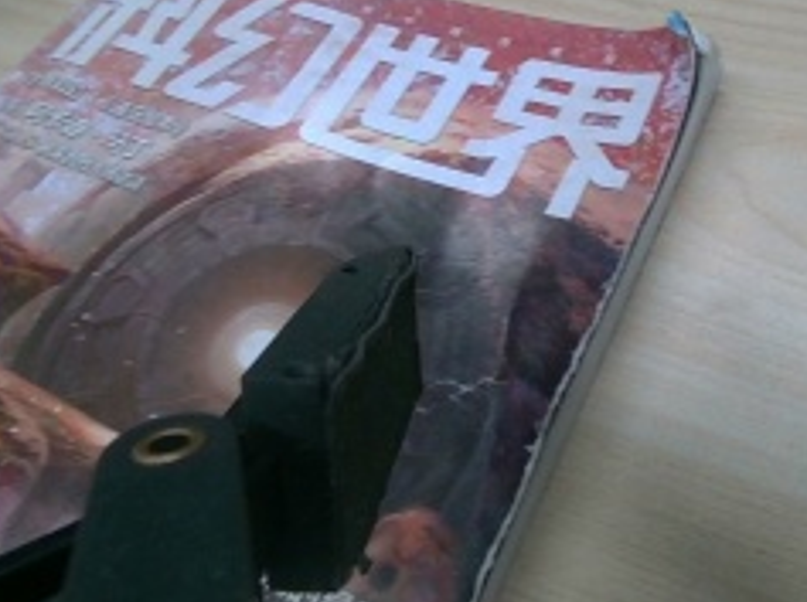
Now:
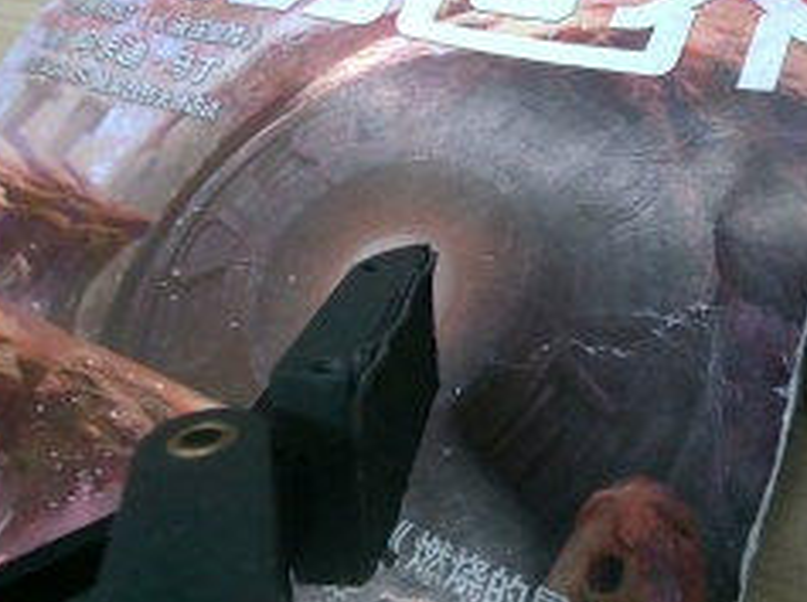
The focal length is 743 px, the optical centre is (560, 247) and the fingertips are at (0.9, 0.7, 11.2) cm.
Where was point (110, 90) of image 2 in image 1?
[53, 155]
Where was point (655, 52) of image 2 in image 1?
[491, 178]
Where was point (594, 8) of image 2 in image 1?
[453, 137]
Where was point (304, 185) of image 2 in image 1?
[204, 255]
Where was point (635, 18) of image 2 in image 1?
[481, 149]
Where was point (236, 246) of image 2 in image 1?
[140, 299]
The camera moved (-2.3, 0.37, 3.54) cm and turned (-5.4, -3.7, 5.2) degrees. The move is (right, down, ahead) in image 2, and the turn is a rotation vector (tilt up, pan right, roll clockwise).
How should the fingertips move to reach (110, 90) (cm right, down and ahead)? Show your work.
Same point in image 1: (53, 155)
Lens distortion: small
Without the rotation = (53, 155) rotated by (5.4, 3.7, -5.2) degrees = (105, 131)
Disparity in y = 131 − 90 = 41 px
Pixels from centre = 131 − 247 = -116 px
Depth = (focal length × move down − pixels from centre × move ahead) / disparity = (743 × 0.37 − (-116) × 3.54) / 41 = (274.91 − (-410.64)) / 41 = 685.55 / 41 = 16.7 cm
Right of the camera = (x − centre x) × depth / focal length = (110 − 560) × 16.7 / 743 = -10.1 cm
Down from the camera = (y − centre y) × depth / focal length = (90 − 247) × 16.7 / 743 = -3.5 cm
From the fingertips = (right, down, depth) − fingertips = (-10.1, -3.5, 16.7) − (0.9, 0.7, 11.2) = (-11.0, -4.2, 5.5) cm
Is that point where the fingertips would close? no
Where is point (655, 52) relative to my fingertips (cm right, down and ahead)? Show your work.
Same point in image 1: (491, 178)
Lens distortion: small
Without the rotation = (491, 178) rotated by (5.4, 3.7, -5.2) degrees = (529, 112)
Disparity in x = 529 − 655 = -126 px
Pixels from centre = 529 − 560 = -31 px
Depth = (focal length × move right − pixels from centre × move ahead) / disparity = (743 × (-2.3) − (-31) × 3.54) / (-126) = (-1708.9 − (-109.74)) / (-126) = -1599.16 / (-126) = 12.7 cm
Right of the camera = (x − centre x) × depth / focal length = (655 − 560) × 12.7 / 743 = 1.6 cm
Down from the camera = (y − centre y) × depth / focal length = (52 − 247) × 12.7 / 743 = -3.3 cm
From the fingertips = (right, down, depth) − fingertips = (1.6, -3.3, 12.7) − (0.9, 0.7, 11.2) = (0.7, -4.0, 1.5) cm
Is that point where the fingertips would close? no
